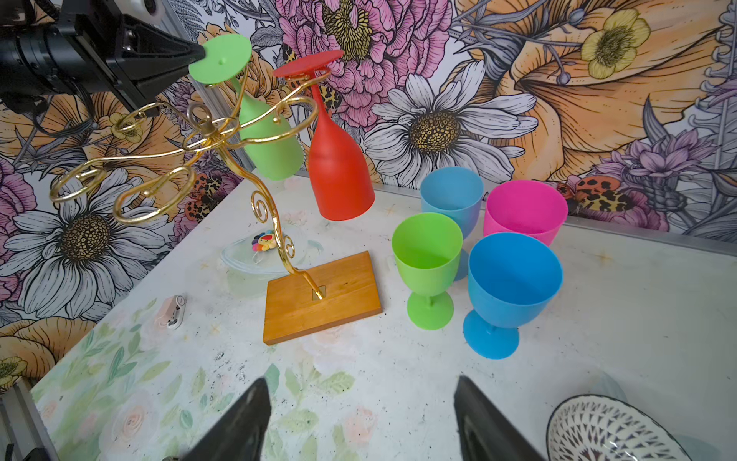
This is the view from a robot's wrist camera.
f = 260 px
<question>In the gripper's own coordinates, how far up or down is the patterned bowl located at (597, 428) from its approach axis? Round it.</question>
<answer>Down: 21 cm.</answer>
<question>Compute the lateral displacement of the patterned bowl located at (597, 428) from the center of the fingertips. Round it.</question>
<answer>Right: 26 cm.</answer>
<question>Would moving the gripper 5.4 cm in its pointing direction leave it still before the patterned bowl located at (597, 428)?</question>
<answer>Yes.</answer>
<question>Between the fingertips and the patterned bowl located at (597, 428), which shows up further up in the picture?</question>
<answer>The fingertips.</answer>
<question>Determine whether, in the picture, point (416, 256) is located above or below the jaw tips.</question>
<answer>Above.</answer>
